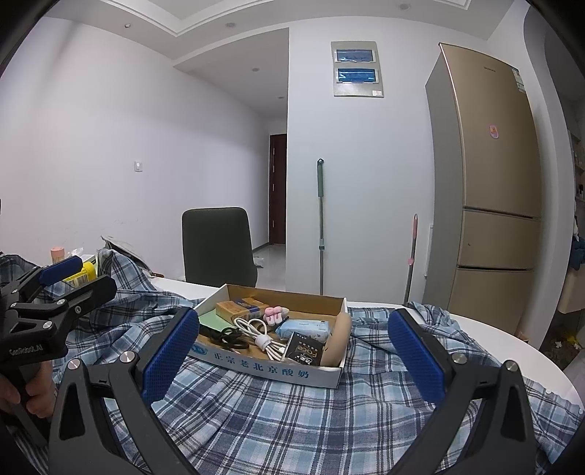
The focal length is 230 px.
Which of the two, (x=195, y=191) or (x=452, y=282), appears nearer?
(x=452, y=282)

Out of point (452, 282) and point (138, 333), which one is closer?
point (138, 333)

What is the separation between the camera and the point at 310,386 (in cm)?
24.0

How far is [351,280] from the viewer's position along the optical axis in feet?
4.702

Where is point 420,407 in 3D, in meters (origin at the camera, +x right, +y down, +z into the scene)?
(0.149, 0.190, 0.176)

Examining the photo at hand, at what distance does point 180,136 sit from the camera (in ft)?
6.414

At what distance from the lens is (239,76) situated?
210.6cm

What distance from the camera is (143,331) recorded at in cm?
28.2

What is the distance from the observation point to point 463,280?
0.768 meters

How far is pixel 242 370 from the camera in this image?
257 millimetres

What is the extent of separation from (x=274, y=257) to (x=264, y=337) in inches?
131.72

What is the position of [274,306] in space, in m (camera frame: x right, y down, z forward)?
(-0.033, 0.121, 0.430)

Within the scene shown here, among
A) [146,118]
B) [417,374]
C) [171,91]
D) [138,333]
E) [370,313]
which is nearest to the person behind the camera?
[417,374]

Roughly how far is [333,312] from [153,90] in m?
2.327

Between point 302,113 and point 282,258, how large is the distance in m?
2.552

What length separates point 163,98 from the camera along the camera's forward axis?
1598 millimetres

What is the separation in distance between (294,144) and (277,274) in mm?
1889
